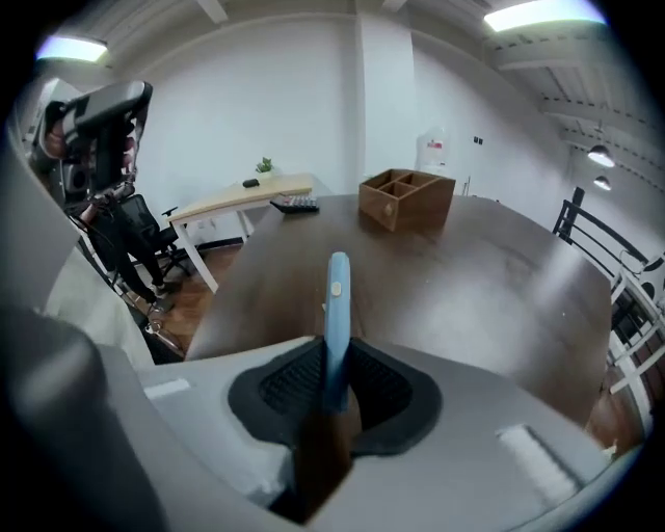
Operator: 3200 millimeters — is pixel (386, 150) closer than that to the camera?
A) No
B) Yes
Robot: B
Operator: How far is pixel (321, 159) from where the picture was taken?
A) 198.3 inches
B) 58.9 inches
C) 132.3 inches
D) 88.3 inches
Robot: B
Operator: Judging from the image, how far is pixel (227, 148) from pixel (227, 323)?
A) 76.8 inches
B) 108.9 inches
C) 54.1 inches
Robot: A
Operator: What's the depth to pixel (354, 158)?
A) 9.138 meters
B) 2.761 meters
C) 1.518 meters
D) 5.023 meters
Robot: C
